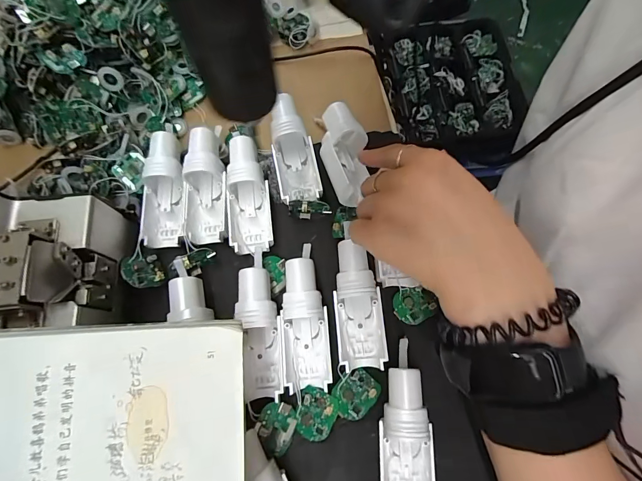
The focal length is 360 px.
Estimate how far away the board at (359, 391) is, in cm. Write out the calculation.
Endpoints: (373, 377), (339, 416)
Physical size: about 3.7 cm
Size in the image = sqrt((373 - 339)^2 + (416 - 377)^2) = 52 px
Distance = focal length * physical size / size in the image = 360 * 3.7 / 52 = 25.6 cm
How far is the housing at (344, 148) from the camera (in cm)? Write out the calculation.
Endpoints: (342, 101), (345, 206)
Physical size: about 8.5 cm
Size in the image = sqrt((345 - 342)^2 + (206 - 101)^2) = 105 px
Distance = focal length * physical size / size in the image = 360 * 8.5 / 105 = 29.1 cm
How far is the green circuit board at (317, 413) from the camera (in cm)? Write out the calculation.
Endpoints: (317, 387), (317, 442)
Physical size: about 3.9 cm
Size in the image = 442 - 387 = 55 px
Distance = focal length * physical size / size in the image = 360 * 3.9 / 55 = 25.5 cm
